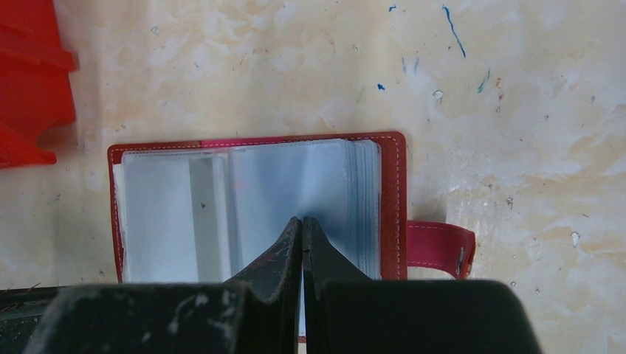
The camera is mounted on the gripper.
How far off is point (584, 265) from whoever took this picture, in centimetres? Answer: Point (584, 265) sits about 13.5 cm away.
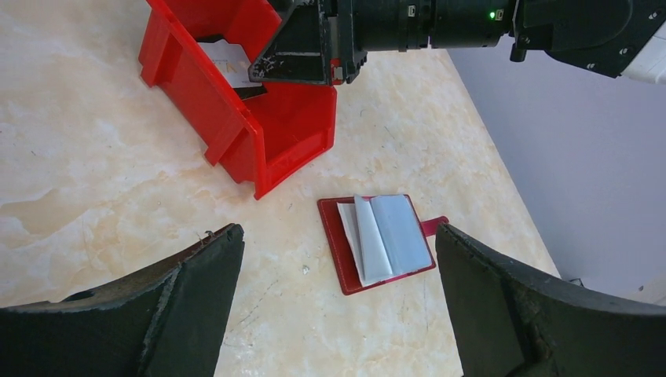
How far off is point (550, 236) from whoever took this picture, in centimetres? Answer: Point (550, 236) sits about 76.1 cm away.
